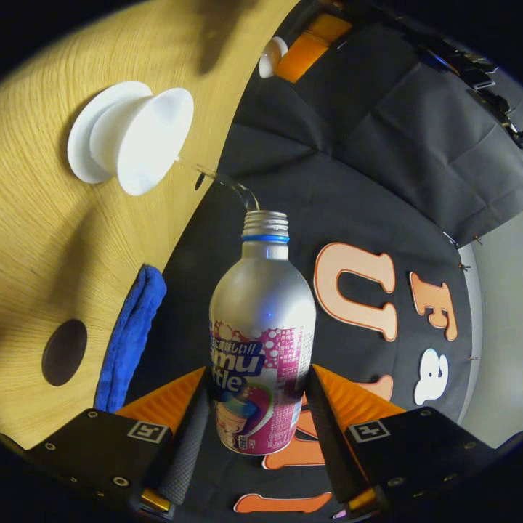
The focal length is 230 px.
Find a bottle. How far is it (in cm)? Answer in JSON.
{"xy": [262, 349], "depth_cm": 10.3}
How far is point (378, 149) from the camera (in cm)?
70.1
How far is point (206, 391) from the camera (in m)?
0.114
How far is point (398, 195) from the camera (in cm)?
82.9
